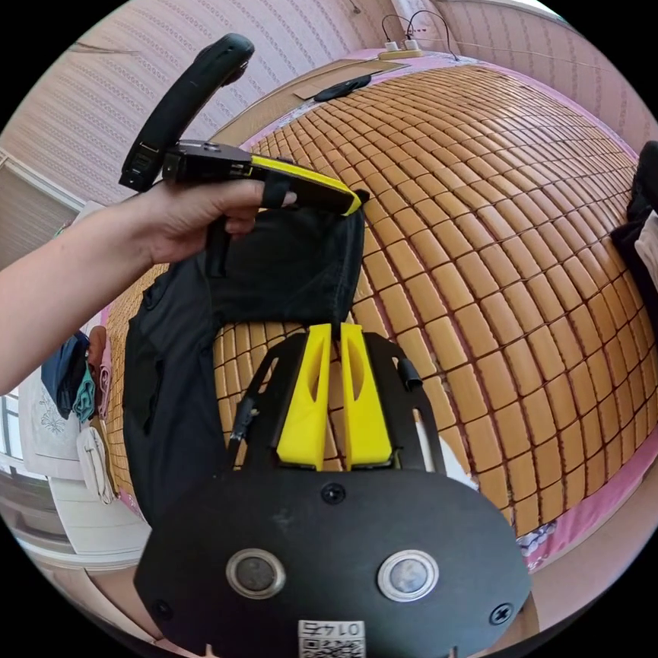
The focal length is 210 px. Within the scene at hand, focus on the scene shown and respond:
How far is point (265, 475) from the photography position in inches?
1.89

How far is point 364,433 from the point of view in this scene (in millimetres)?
65

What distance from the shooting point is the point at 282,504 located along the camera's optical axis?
0.136 ft

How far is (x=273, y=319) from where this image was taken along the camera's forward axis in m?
0.203

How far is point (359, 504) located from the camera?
0.042 m

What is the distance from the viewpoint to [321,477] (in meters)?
0.048

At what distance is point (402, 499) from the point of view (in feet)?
0.136

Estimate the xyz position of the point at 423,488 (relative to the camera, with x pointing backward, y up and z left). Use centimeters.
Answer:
(-4.3, -4.1, -2.4)

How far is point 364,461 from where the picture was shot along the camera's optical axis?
0.057 metres

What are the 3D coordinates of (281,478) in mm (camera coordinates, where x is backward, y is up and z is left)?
(-48, -39, 12)

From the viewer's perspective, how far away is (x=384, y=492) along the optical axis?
4.4cm
